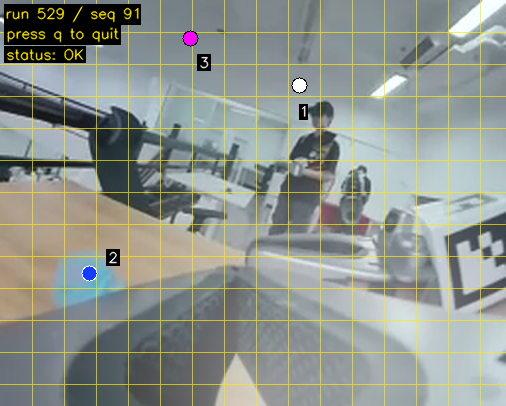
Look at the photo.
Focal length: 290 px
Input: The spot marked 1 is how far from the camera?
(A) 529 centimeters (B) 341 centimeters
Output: (A) 529 centimeters
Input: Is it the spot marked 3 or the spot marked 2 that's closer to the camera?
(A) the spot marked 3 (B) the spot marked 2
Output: (B) the spot marked 2
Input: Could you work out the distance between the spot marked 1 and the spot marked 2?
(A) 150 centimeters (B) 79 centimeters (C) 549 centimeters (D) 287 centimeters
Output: (C) 549 centimeters
